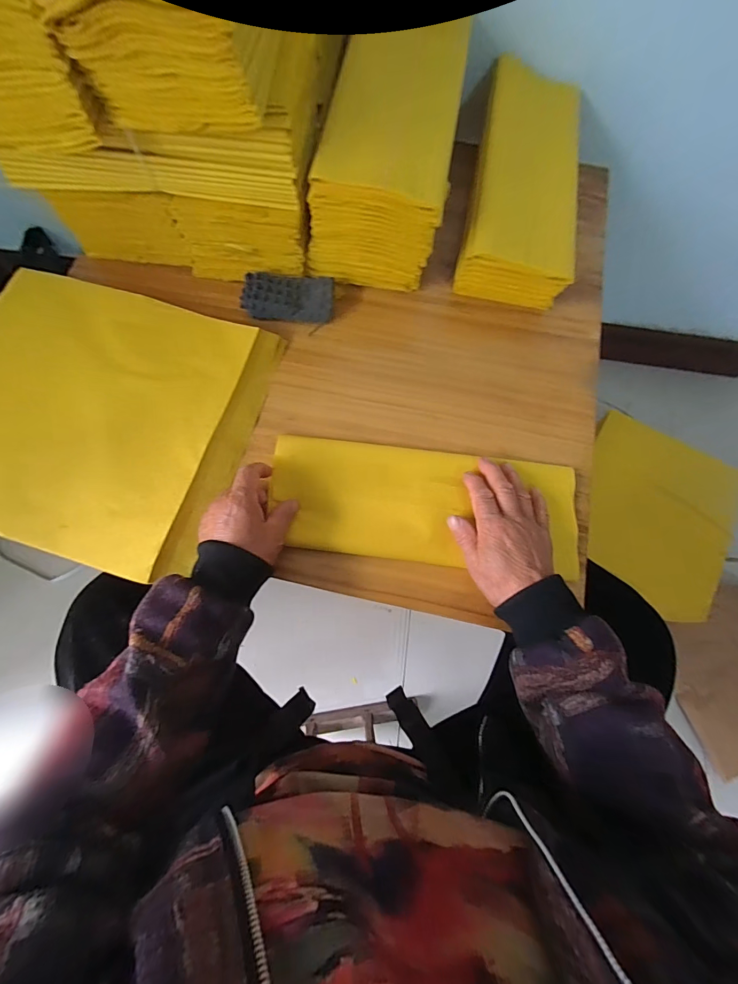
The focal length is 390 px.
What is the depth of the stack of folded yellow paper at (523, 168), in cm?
49.7
